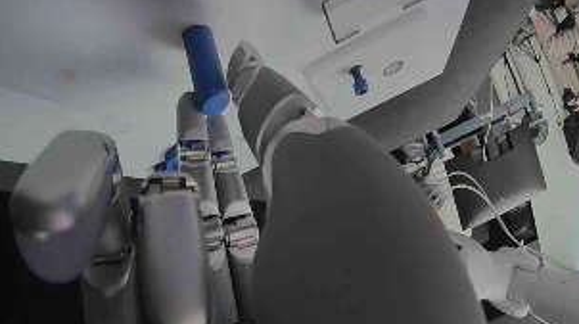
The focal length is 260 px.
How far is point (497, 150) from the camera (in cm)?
112.5
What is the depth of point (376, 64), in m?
0.23
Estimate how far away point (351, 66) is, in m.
0.22
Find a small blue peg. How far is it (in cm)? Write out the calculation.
Pixel: (204, 66)
Edge pixels: (194, 25), (216, 116)
Size in pixels = sqrt((216 - 194)^2 + (116 - 25)^2) = 94 px
Actual size: about 4.5 cm
Depth = focal length * actual size / size in pixels = 260 * 4.5 / 94 = 12.4 cm
